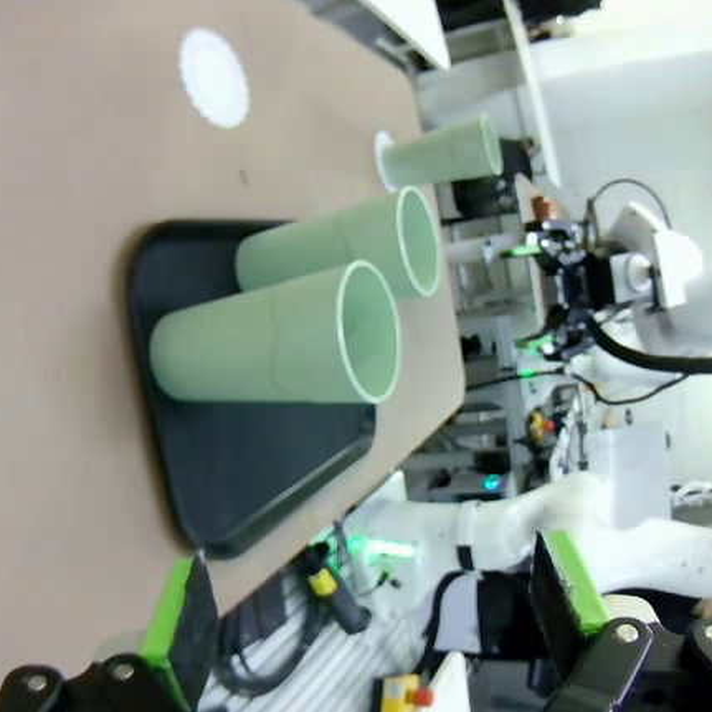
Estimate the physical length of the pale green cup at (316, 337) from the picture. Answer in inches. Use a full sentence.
The overall length of the pale green cup at (316, 337) works out to 6.8 inches.

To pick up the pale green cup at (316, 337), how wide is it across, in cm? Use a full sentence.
To grasp the pale green cup at (316, 337), the gripper must open about 7.0 centimeters.

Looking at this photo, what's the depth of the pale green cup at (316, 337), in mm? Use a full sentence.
Seen from the camera, the pale green cup at (316, 337) lies at a depth of 331 millimeters.

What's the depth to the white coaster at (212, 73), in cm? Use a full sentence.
In this image, the depth of the white coaster at (212, 73) is roughly 51.0 centimeters.

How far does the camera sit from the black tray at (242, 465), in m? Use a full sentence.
In camera coordinates, the black tray at (242, 465) has a depth of 0.490 meters.

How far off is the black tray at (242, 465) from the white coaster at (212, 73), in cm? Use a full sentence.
The white coaster at (212, 73) and the black tray at (242, 465) are 35.2 centimeters apart.

